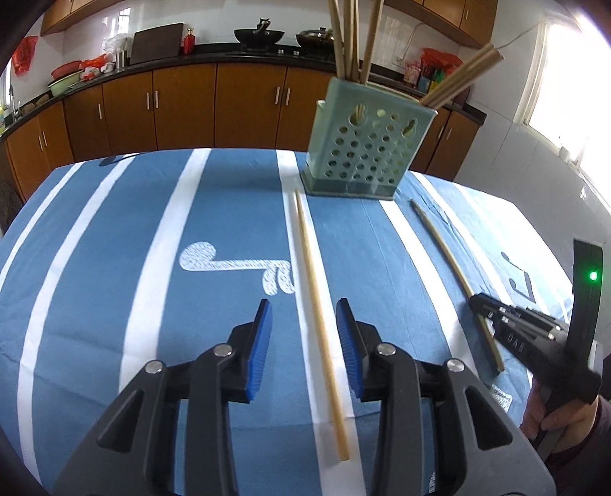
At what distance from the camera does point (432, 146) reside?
1.467 meters

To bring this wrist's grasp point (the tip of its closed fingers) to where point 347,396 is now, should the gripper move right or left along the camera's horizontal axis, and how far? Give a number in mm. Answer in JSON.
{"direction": "right", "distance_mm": 29}

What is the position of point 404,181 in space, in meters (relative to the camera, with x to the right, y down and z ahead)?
(0.176, -0.119, 0.376)

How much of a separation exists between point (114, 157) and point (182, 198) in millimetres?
217

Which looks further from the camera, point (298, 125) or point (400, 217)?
point (298, 125)

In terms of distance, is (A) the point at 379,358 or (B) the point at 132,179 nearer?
(A) the point at 379,358

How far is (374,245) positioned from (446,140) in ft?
5.810

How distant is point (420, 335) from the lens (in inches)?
6.99

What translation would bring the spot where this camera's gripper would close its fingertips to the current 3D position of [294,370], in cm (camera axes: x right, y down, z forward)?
(-0.6, 4.7, 1.3)

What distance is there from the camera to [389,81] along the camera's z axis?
1101 mm

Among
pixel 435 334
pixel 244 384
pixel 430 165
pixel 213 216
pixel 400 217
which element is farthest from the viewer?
pixel 430 165

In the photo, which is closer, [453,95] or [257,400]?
[257,400]

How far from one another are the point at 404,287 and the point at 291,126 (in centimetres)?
132.6

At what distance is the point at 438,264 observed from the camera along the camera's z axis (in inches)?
9.62

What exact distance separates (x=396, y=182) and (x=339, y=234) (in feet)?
0.422

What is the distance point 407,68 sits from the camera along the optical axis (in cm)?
140.5

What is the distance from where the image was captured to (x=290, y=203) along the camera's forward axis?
0.871 feet

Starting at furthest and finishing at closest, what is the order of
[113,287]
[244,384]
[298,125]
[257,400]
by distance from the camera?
[298,125] → [113,287] → [257,400] → [244,384]

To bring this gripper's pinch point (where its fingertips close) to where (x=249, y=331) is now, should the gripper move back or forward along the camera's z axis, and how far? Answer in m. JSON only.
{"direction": "back", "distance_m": 0.040}

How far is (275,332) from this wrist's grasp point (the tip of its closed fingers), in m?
0.044

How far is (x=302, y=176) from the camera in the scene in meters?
0.307

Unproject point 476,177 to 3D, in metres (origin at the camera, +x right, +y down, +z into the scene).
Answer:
(1.408, -0.585, 1.487)

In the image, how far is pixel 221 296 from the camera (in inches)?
6.73

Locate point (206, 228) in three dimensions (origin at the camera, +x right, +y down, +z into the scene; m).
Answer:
(-0.096, -0.020, 0.215)

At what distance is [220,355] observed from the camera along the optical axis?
0.072 meters

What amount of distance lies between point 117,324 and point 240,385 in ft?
0.466

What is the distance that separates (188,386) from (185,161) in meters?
0.321
